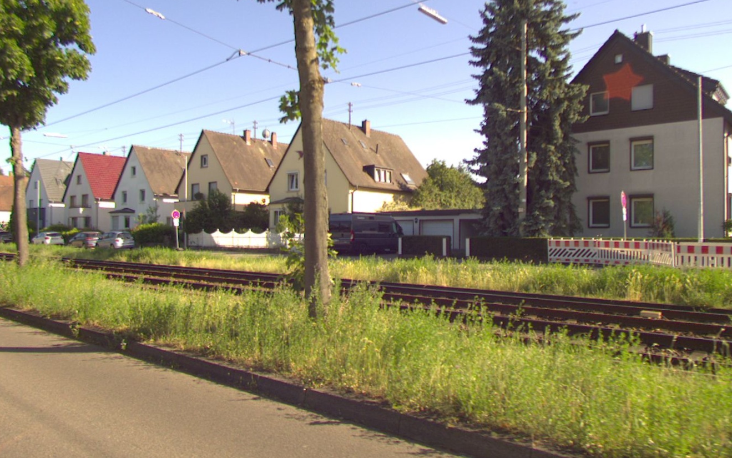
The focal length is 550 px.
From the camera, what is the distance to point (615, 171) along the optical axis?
2837 centimetres

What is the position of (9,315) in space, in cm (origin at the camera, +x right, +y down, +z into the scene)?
(-614, 145, 933)

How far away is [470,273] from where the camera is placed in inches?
566

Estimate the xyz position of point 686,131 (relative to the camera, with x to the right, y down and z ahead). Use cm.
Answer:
(1499, -441, 2642)

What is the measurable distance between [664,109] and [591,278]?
1844 cm

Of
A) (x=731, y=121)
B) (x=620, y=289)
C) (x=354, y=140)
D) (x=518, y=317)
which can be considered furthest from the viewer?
(x=354, y=140)

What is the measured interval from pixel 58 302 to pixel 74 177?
227 ft

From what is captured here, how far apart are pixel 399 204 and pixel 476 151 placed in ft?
39.6

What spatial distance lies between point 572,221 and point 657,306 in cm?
1604

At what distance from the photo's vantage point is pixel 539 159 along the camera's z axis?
2642 cm

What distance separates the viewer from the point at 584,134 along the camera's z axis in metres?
29.4

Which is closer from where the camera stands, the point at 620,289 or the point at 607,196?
the point at 620,289

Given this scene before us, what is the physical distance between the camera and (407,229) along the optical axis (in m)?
36.9

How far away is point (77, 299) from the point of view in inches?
356

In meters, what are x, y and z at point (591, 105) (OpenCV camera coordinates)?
(11.81, -6.31, 29.39)

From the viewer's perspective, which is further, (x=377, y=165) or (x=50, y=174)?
(x=50, y=174)

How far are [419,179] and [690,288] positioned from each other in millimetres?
36937

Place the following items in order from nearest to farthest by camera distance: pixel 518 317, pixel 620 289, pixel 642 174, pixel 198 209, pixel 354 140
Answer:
pixel 518 317 < pixel 620 289 < pixel 642 174 < pixel 198 209 < pixel 354 140

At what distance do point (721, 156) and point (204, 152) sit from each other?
133 feet

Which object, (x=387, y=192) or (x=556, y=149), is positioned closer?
(x=556, y=149)

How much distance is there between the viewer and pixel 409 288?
13.9 metres

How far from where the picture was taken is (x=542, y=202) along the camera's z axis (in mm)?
25370

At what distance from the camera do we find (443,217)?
1361 inches
